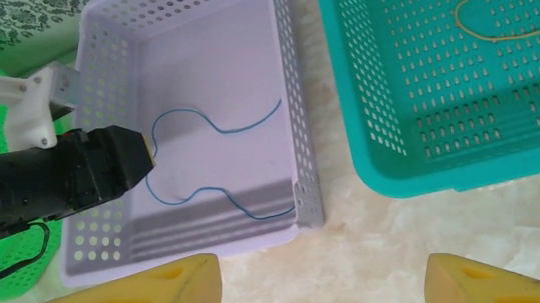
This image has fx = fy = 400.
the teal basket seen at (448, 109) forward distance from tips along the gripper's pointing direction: 0.27 meters
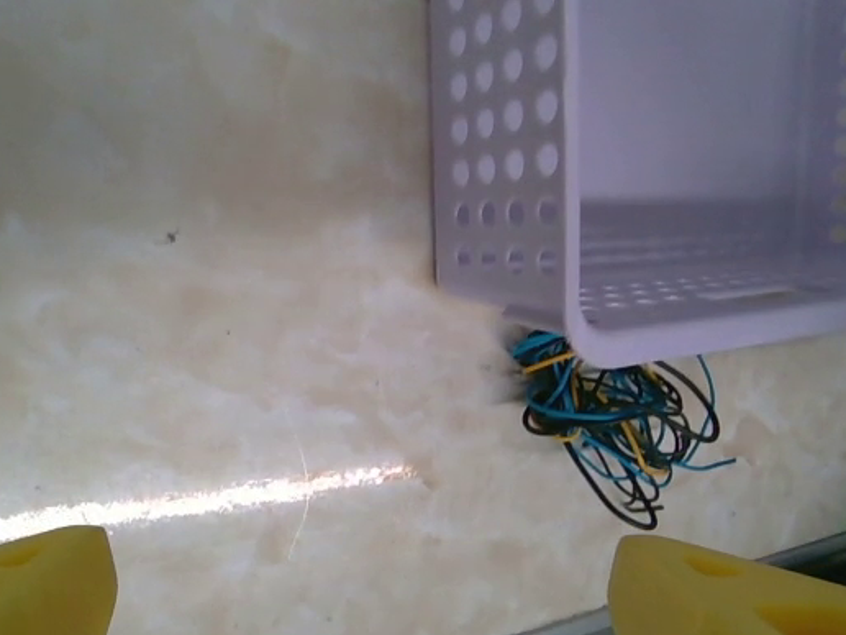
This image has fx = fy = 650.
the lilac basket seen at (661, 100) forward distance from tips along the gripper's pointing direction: 0.24 meters
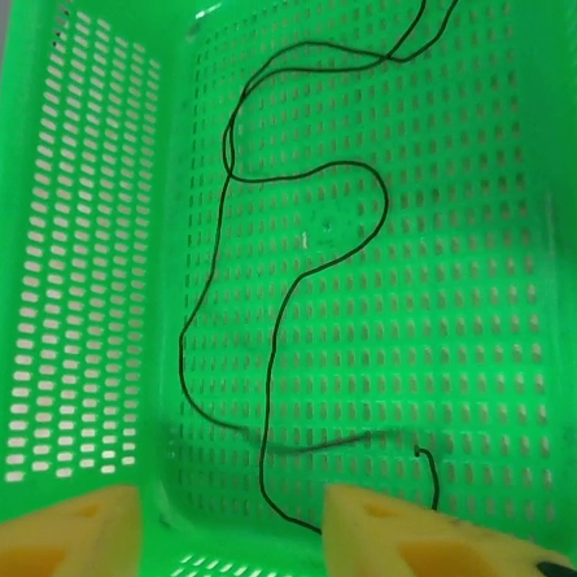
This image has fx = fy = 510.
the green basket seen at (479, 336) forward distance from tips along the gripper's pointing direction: 0.11 meters
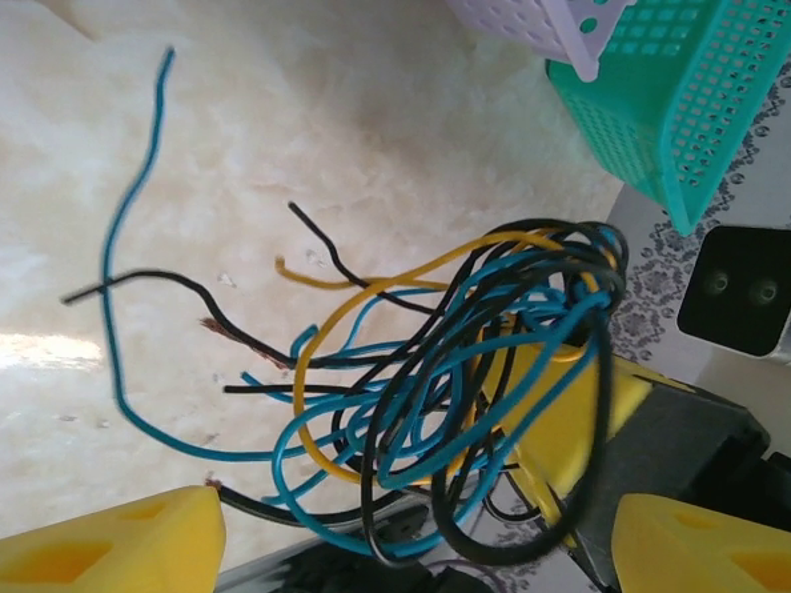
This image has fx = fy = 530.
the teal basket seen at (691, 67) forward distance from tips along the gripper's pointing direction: 0.25 meters
